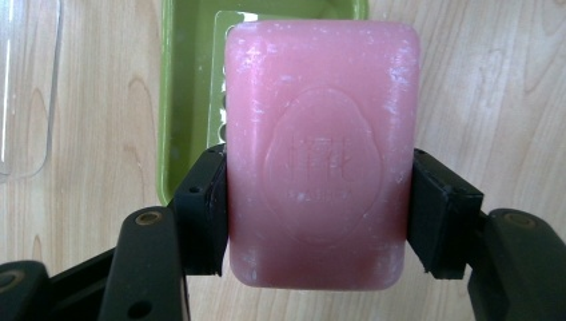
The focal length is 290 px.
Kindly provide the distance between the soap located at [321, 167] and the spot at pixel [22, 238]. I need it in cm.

Approx. 23.8 cm.

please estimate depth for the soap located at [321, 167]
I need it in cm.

Approx. 6.9 cm.

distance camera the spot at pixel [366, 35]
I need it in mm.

Approx. 66 mm.

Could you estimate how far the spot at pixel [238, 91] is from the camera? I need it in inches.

Approx. 2.7 in.

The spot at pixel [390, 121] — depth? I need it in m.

Approx. 0.069 m.

